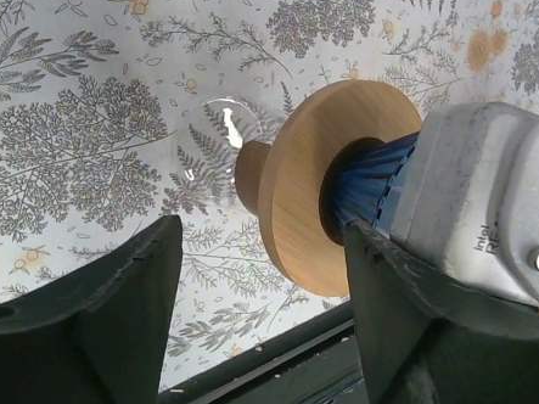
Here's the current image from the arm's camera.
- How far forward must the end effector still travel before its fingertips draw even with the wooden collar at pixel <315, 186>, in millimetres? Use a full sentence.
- The approach-axis offset between the TCP and the wooden collar at pixel <315, 186> is 65 millimetres.
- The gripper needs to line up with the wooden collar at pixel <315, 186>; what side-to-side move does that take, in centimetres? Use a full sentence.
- With respect to the gripper tips, the lateral displacement of the wooden collar at pixel <315, 186> is 2.6 centimetres right.
